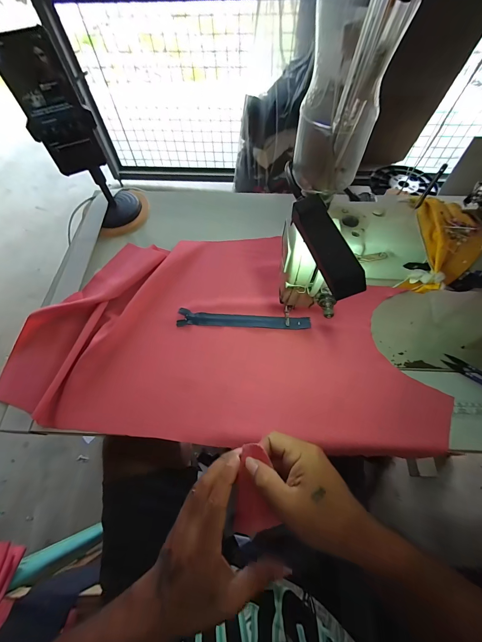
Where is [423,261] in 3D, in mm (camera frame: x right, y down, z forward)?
(189, -62, 273)

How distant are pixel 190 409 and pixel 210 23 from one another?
1623mm

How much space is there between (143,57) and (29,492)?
77.21 inches

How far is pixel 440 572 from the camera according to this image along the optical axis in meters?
0.30

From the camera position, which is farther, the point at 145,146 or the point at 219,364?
the point at 145,146

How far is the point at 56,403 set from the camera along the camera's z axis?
39.5 centimetres

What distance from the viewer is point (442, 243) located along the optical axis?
261 mm

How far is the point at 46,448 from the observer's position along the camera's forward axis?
100.5 centimetres

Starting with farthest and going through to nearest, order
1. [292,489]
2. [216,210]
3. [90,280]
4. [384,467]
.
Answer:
[384,467] → [216,210] → [90,280] → [292,489]

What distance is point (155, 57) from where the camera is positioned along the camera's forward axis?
1.29 meters

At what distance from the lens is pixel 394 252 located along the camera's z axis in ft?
0.90

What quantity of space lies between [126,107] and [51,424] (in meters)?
1.73

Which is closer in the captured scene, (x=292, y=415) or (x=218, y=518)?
(x=218, y=518)

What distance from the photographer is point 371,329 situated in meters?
0.46

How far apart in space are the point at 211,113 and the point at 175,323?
4.919ft

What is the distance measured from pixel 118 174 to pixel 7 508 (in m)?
1.83

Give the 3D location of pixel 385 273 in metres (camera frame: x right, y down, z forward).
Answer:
(0.160, -0.053, 0.293)

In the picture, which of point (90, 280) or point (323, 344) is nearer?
point (323, 344)

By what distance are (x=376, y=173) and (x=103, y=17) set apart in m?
1.54

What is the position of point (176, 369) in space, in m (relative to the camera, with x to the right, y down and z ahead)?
(-0.105, 0.079, 0.428)

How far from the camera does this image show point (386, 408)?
0.41 meters

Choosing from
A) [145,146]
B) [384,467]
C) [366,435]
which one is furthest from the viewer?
[145,146]

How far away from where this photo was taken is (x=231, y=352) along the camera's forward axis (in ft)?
1.47
